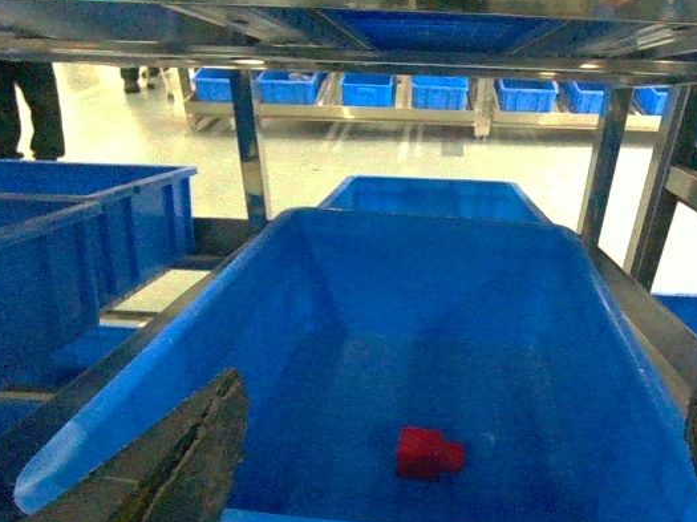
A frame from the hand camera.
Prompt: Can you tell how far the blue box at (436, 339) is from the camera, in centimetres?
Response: Roughly 66.4 cm from the viewpoint.

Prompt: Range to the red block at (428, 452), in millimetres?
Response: I'd estimate 459 mm.

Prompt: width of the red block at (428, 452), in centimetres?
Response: Somewhere near 4.4 cm.

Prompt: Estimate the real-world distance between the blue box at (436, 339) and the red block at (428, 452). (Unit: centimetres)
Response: About 21.8 cm apart.

